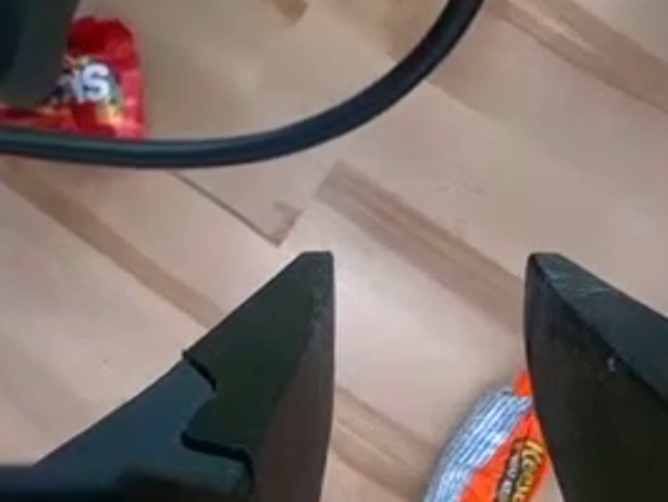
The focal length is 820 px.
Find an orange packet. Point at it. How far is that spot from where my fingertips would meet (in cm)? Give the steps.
Where the fingertips would meet: at (453, 302), depth ≈ 10.9 cm
Orange packet: at (480, 463), depth ≈ 30.2 cm
Forward = object depth - fingertip depth = 30.2 - 10.9 = 19.3 cm
Right of the fingertips ≈ 2.9 cm
Down from the fingertips ≈ 9.2 cm
Distance = sqrt(forward^2 + right^2 + down^2) = sqrt(19.3^2 + 2.9^2 + 9.2^2) = 21.6 cm
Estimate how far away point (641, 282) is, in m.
0.313
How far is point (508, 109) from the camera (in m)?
0.319
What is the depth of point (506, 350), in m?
0.317
